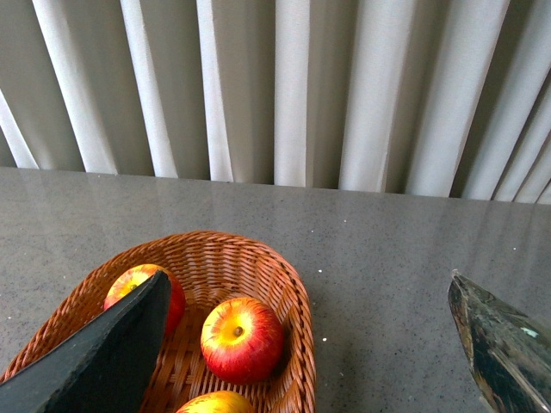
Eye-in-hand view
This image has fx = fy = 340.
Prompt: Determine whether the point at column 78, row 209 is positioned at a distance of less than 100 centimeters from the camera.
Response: yes

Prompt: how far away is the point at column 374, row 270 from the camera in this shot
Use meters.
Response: approx. 0.468 meters

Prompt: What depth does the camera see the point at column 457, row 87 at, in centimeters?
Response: approx. 53.7 centimeters

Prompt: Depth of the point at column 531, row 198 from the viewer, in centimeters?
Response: approx. 62.9 centimeters

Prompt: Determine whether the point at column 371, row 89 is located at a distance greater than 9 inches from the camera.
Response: yes

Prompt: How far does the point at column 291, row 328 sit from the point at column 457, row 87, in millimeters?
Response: approx. 469 millimeters

